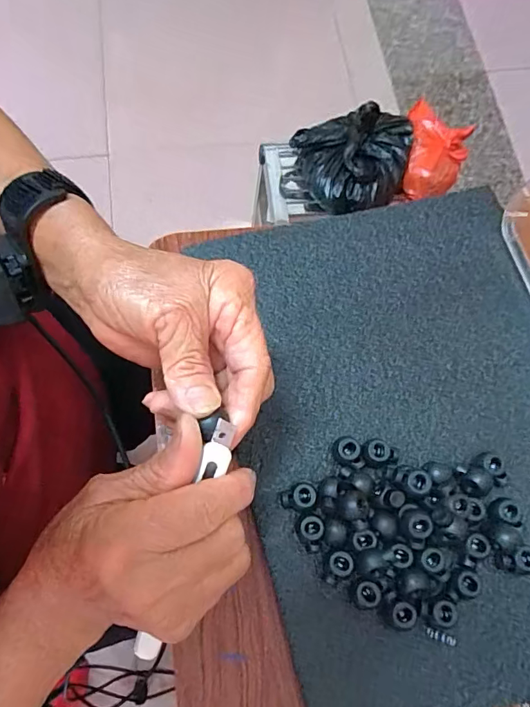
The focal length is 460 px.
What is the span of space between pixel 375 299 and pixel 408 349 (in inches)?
1.72

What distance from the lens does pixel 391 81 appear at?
1246 mm

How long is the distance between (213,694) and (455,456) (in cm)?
21.0

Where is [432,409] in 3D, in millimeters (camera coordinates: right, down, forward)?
(110, 41, 317)

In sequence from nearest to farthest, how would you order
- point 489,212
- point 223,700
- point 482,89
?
point 223,700
point 489,212
point 482,89

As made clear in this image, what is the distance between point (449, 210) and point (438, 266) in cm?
5.2

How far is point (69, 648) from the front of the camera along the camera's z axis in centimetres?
20.3

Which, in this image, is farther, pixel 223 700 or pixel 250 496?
pixel 223 700

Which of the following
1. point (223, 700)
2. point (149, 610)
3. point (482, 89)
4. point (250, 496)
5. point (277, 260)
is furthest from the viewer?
point (482, 89)

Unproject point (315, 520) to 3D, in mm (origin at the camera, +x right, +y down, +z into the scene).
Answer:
(29, 101, 263)

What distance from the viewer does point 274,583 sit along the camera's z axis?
10.17 inches

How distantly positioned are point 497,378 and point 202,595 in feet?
0.820

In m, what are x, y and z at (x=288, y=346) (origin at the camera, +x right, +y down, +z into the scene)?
(0.014, -0.002, 0.322)

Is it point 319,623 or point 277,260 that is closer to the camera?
point 319,623

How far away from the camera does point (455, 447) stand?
306 mm

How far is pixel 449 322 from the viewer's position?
0.346 meters

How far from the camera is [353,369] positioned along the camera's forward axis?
12.67 inches

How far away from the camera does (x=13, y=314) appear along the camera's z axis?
24.6cm

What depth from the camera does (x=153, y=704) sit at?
61.1cm

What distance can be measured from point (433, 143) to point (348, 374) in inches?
25.01

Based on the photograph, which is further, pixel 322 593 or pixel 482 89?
pixel 482 89

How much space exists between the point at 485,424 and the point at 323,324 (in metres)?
0.127

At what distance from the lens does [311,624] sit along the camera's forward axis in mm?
249
